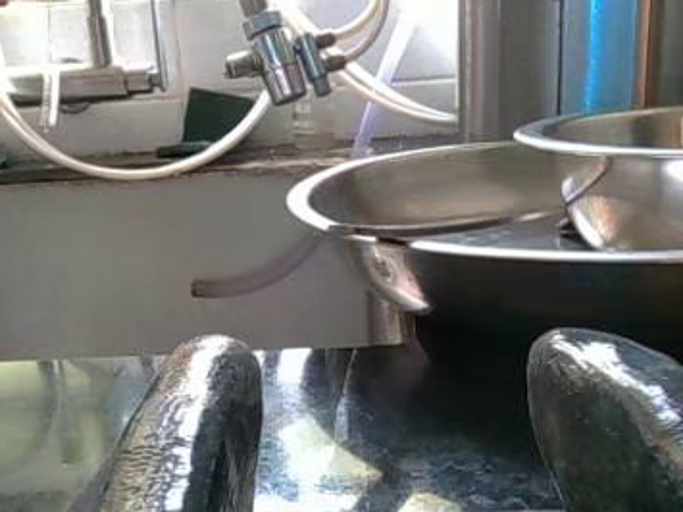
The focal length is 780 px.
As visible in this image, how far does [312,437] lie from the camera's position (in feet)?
0.545

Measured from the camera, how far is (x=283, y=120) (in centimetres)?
62.8

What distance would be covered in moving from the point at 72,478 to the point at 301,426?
50mm

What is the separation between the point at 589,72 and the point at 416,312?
22.4 centimetres

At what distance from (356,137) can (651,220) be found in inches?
15.55

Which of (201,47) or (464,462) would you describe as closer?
(464,462)

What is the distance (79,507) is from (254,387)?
0.032 metres

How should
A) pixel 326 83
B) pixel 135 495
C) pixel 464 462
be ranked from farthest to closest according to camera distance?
pixel 326 83 > pixel 464 462 > pixel 135 495

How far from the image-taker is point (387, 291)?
0.659 ft

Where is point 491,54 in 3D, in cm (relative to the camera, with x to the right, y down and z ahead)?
(7.3, -9.9, 39.1)

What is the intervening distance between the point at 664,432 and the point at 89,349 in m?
0.635

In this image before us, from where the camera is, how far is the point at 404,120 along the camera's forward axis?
59.6 centimetres

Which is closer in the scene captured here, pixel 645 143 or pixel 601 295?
pixel 601 295

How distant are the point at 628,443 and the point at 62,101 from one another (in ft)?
2.022

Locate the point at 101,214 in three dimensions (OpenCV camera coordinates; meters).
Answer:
(-0.199, -0.033, 0.626)

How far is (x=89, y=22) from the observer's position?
1.981ft

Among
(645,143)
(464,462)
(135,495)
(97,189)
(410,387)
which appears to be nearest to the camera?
(135,495)

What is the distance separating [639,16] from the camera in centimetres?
36.7

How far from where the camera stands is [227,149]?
605mm

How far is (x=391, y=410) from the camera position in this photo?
177 mm

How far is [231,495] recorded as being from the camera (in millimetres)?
74

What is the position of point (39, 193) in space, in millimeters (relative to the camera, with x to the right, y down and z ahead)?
(-249, -51, 623)

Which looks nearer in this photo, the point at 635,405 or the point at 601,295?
the point at 635,405
